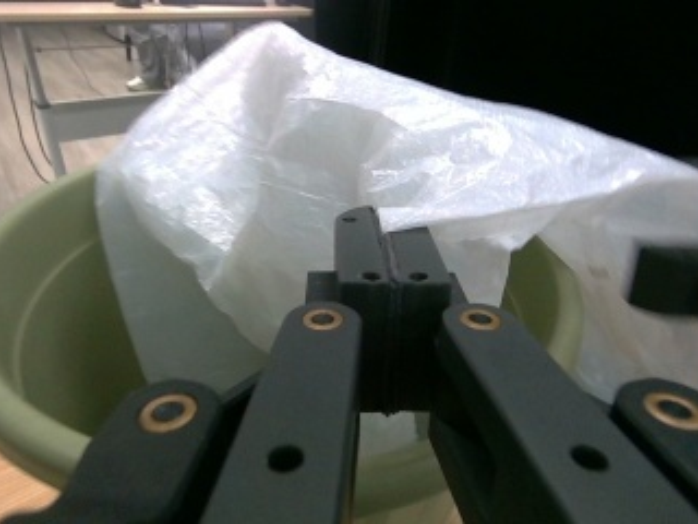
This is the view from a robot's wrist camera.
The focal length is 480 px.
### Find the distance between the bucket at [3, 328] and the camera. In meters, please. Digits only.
0.155

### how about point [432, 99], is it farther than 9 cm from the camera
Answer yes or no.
yes

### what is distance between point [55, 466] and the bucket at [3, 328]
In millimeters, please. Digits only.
78

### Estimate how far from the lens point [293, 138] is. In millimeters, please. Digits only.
173

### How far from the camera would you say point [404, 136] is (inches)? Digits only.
6.4

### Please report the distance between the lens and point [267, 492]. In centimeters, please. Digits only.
4.7

